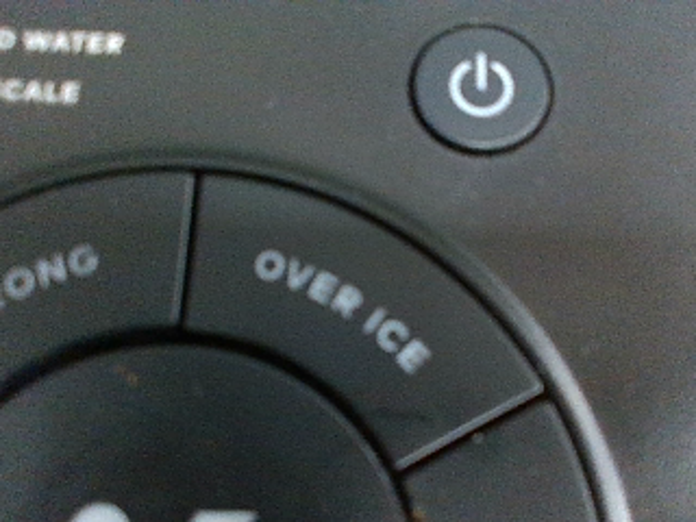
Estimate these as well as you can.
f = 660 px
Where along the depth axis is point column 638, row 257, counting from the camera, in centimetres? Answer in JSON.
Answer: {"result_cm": 5.5}
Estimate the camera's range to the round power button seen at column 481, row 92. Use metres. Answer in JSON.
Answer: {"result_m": 0.058}
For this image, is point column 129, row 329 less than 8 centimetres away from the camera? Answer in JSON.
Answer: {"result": true}
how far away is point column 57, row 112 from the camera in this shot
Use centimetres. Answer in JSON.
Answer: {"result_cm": 5.7}
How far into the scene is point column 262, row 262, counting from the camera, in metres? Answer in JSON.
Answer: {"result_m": 0.053}
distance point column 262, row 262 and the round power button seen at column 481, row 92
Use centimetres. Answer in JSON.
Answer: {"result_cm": 2.4}
